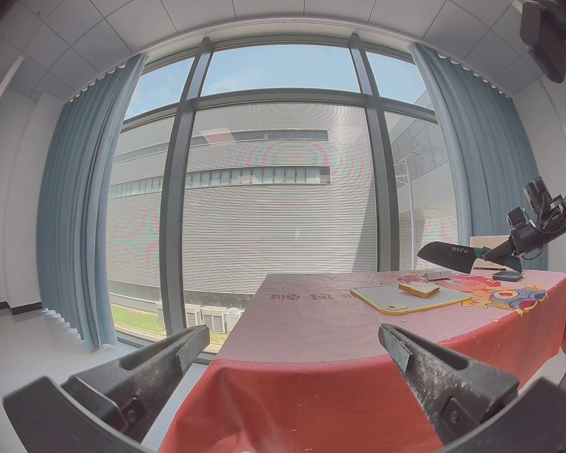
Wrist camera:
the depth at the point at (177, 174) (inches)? 45.7 in
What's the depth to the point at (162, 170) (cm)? 124.6 cm
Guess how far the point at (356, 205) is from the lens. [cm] 119.4 cm
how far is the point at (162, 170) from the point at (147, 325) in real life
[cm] 127.1 cm
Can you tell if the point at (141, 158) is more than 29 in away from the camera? yep
